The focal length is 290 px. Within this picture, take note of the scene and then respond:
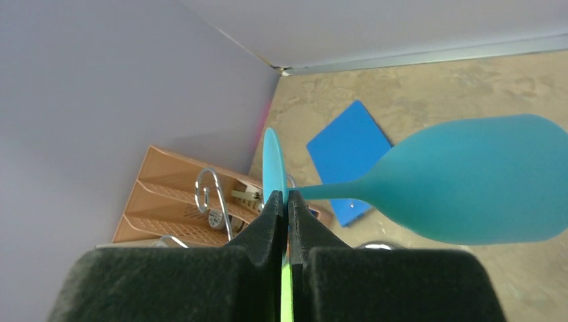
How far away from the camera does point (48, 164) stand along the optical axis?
0.54 metres

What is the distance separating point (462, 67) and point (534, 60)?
0.320 ft

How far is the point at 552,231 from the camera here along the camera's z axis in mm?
162

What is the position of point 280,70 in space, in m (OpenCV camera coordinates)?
(-0.025, -0.279, 0.847)

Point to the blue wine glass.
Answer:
(469, 182)

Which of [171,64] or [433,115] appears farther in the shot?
[171,64]

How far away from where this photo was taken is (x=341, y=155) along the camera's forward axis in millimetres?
608

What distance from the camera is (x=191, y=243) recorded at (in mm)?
627

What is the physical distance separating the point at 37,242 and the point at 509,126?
740 mm

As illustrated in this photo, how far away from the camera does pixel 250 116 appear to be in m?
0.84

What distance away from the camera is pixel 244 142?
837mm

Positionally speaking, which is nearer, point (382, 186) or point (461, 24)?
point (382, 186)

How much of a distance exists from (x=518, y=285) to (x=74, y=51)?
81.3cm

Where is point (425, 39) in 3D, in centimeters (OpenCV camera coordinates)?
(25.1, -23.2, 53.2)

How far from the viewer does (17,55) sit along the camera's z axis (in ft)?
1.61

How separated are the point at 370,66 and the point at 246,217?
0.44 m

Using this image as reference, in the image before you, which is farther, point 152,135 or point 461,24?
point 152,135

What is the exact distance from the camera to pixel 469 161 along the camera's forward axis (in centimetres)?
14.9
